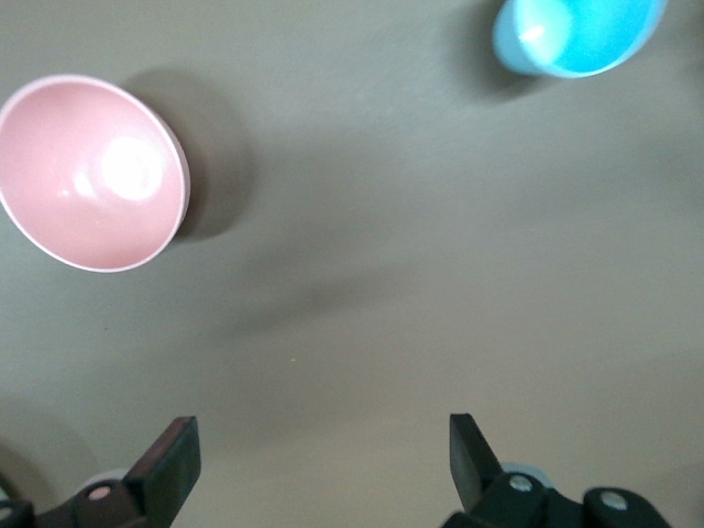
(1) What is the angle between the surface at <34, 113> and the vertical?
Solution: 37 deg
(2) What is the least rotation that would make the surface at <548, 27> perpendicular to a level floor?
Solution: 84 deg
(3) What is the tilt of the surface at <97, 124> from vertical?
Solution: 59 deg
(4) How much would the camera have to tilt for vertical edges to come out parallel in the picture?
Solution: 72 deg
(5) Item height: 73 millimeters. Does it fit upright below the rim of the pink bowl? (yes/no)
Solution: No
